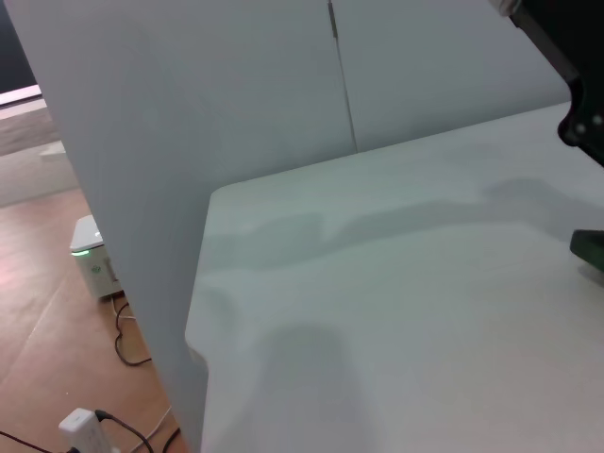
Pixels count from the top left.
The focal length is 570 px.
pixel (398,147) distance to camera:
75.3 centimeters
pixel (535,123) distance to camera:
74.4 centimeters
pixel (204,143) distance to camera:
73.0 centimeters
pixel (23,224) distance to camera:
290.3 centimeters
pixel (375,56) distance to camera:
72.0 centimeters
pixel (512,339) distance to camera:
37.5 centimeters
